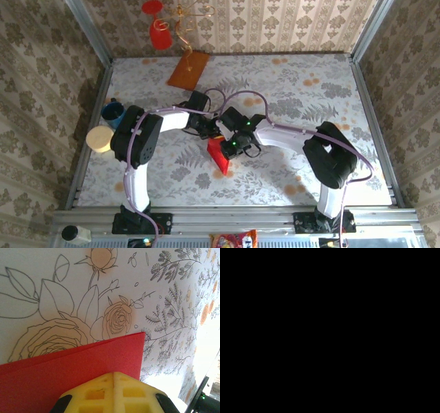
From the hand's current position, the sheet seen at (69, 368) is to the left.
